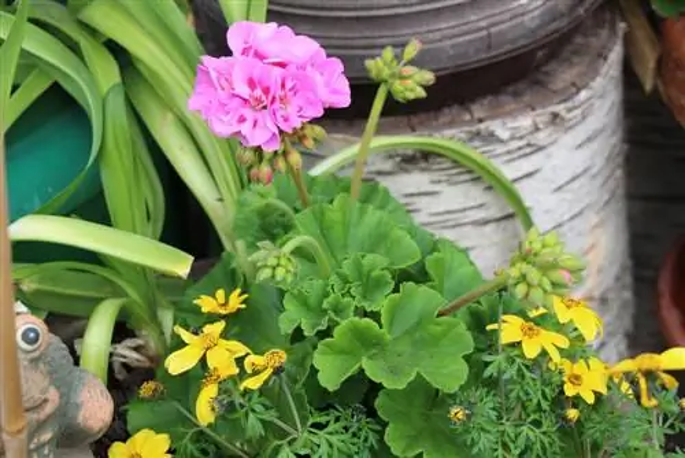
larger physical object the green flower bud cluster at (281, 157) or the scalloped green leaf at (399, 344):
the scalloped green leaf
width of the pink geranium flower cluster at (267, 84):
8 cm
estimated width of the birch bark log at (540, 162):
21 cm
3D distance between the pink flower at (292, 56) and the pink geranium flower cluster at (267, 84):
2 cm
